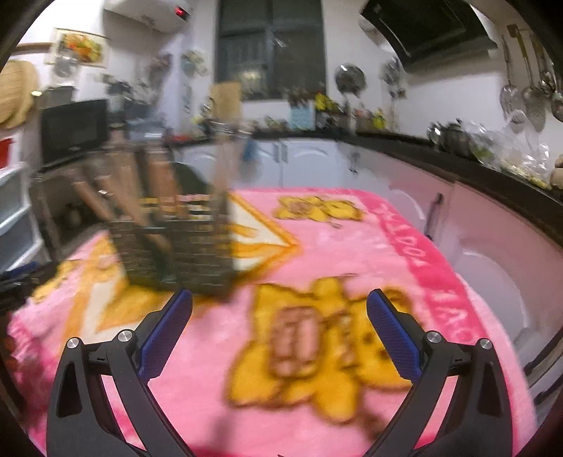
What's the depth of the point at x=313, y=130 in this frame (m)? 1.802 meters
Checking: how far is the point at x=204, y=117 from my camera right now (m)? 1.659 meters
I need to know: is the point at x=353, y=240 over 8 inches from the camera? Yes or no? yes
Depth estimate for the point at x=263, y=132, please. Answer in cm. 143.8 centimeters
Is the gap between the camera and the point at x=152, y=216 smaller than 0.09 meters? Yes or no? no
